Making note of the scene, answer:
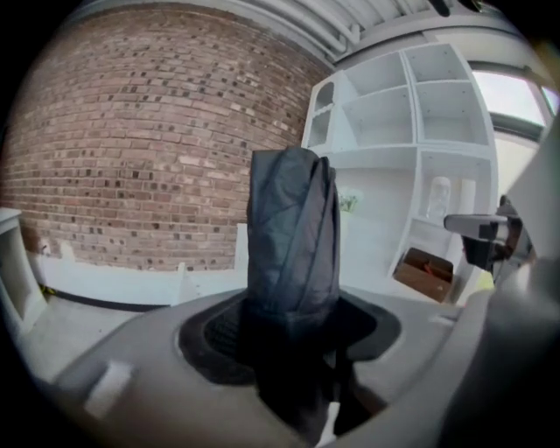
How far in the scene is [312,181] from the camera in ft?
0.299

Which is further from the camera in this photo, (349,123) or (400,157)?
(349,123)

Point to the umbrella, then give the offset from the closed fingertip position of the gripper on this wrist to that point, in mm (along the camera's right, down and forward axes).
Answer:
(291, 235), offset (-3, -45, -29)

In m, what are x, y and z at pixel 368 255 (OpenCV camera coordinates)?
(0.509, 0.202, 0.695)

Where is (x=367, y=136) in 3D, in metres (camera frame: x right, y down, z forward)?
(0.537, -0.550, 0.667)

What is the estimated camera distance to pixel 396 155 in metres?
0.413

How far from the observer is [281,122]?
0.816m

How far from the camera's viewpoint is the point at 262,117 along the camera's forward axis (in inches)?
29.08

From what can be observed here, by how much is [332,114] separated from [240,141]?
1.866 feet

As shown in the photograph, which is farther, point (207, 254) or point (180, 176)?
point (207, 254)

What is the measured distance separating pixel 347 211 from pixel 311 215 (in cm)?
59.8

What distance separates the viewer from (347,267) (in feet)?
2.528

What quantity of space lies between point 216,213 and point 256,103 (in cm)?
77.7

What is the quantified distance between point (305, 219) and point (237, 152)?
32.90 inches

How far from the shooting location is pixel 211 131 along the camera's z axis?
2.026 feet

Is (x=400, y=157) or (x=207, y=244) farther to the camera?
(x=207, y=244)

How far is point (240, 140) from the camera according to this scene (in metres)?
0.721

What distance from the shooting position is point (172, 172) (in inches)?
22.61
